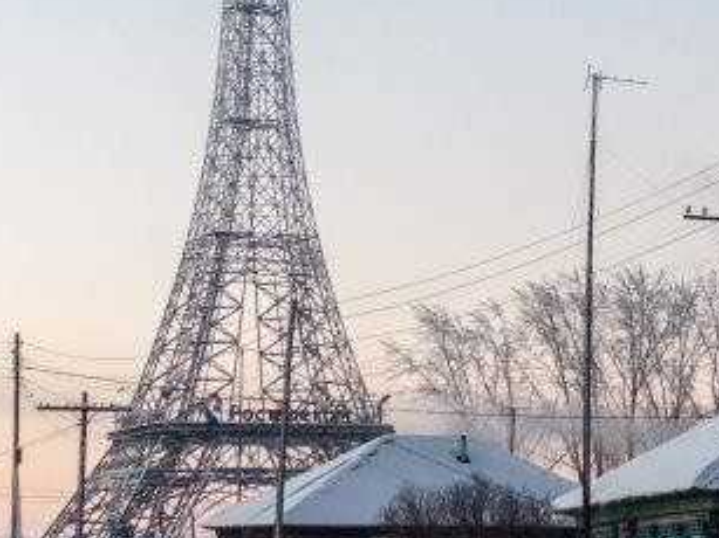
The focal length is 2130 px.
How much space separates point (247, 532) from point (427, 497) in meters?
17.0

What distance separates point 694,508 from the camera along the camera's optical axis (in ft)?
149

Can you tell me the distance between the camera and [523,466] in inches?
2552

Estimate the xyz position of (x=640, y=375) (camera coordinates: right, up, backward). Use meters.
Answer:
(10.46, -3.98, -79.10)

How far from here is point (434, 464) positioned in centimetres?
6457

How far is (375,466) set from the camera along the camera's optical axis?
212ft

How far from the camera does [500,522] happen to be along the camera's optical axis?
4855cm

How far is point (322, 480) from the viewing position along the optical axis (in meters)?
64.4

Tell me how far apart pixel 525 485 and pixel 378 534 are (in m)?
7.04

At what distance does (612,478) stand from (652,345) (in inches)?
1126

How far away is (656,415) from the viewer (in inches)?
3095

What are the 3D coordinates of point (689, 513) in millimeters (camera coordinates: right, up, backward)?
(7089, -5264, -45653)

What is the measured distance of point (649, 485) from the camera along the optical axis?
46.8m

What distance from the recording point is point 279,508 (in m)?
48.8

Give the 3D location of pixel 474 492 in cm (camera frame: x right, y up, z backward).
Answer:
(264, -514, -4913)
